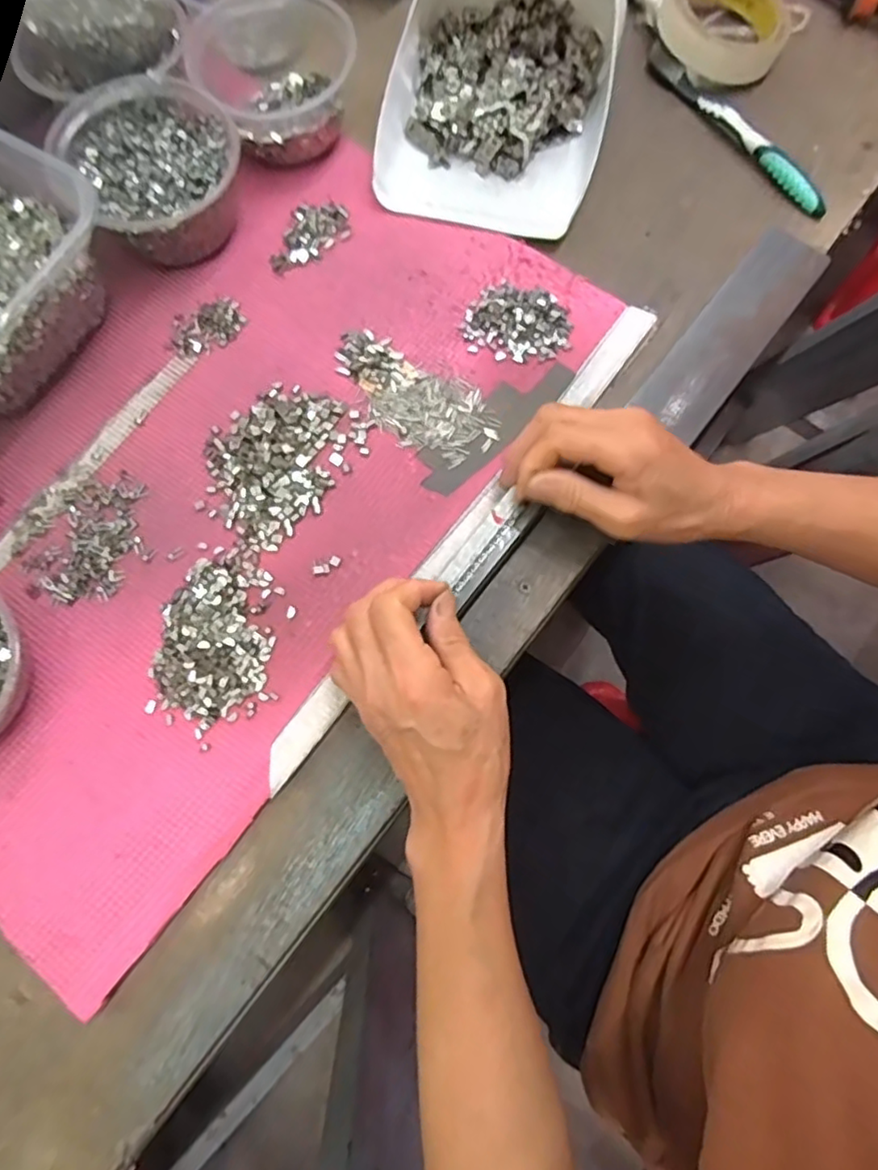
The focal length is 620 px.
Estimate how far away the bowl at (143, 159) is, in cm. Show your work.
Edges: (44, 148), (241, 148)
Physical size across the view ≈ 13.4 cm
Apparent size = 241 - 44 = 197 px
Depth = focal length × physical size / apparent size = 620 × 13.4 / 197 = 42.2 cm
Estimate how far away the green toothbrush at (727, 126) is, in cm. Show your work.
Edges: (649, 49), (825, 212)
Physical size across the view ≈ 17.8 cm
Apparent size = √((825 - 649)² + (212 - 49)²) = 240 px
Depth = focal length × physical size / apparent size = 620 × 17.8 / 240 = 46.0 cm
